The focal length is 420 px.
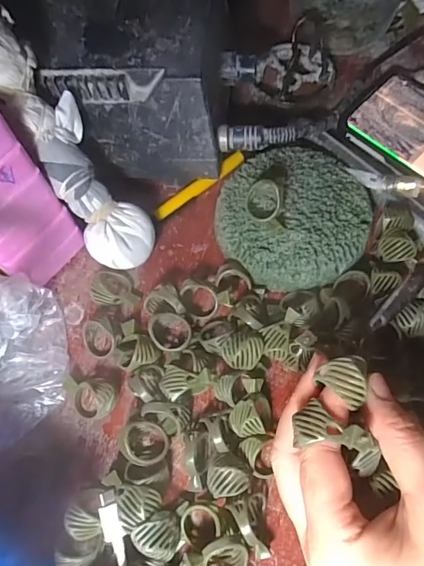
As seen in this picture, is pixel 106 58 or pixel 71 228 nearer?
pixel 106 58

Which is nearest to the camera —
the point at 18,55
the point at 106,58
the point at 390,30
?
the point at 18,55

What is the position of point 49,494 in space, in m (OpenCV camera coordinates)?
(-0.094, 0.125, 0.241)

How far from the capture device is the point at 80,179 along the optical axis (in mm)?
271

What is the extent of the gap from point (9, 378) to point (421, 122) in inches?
13.71

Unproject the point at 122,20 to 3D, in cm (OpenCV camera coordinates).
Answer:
(-5.1, -15.2, 28.0)

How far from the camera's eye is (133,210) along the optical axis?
285mm

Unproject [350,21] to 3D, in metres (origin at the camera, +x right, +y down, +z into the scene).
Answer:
(0.109, -0.200, 0.354)

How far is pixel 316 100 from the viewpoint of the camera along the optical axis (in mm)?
360

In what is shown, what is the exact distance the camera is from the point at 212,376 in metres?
0.239

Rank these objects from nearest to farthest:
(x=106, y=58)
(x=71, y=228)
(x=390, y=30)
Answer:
1. (x=106, y=58)
2. (x=71, y=228)
3. (x=390, y=30)

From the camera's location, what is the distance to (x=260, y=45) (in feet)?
1.345

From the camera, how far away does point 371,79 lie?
1.213ft

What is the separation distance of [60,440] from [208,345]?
0.106 metres

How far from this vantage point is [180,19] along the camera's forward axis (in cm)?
27.4

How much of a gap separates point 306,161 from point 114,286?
0.160 m

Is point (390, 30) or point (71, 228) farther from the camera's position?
point (390, 30)

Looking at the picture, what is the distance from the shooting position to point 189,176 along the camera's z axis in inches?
12.63

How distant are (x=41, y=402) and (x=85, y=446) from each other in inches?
1.53

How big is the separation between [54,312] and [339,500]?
0.216 metres

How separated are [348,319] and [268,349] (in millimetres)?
53

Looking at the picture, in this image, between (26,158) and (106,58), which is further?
(106,58)

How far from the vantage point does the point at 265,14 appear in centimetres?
41.6
